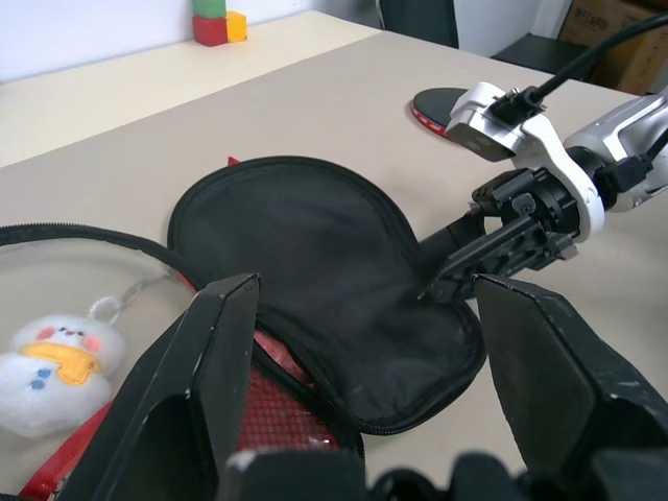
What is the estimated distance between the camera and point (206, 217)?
1.088ft

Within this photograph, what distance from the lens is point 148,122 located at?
481mm

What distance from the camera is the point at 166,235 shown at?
0.34 meters

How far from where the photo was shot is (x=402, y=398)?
22.9 centimetres

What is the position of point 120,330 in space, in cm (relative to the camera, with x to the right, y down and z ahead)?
(-13.7, 4.9, 26.2)

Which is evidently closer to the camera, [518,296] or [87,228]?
[518,296]

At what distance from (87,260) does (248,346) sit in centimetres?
27.5

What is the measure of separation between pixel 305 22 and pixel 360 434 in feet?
2.92

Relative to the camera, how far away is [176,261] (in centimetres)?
27.1

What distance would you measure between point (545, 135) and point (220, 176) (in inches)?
10.33

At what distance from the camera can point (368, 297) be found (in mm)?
282

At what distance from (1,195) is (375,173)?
0.34 metres

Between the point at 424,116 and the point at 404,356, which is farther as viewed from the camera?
the point at 424,116

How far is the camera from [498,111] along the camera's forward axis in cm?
23.6

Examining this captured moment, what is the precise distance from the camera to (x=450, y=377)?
0.797 ft

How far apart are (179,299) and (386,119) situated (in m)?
0.36

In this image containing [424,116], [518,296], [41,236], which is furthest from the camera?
[424,116]

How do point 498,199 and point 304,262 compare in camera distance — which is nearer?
point 498,199

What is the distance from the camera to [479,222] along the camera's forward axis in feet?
0.96

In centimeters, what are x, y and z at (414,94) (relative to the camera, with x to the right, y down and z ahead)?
(11.6, -23.2, 60.2)

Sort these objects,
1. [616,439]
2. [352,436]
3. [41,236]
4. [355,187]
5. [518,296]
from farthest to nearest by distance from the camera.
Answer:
1. [355,187]
2. [41,236]
3. [352,436]
4. [518,296]
5. [616,439]

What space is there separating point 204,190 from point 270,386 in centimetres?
20.2

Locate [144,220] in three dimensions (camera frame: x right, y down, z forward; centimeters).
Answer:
(-16.2, -2.8, 34.9)
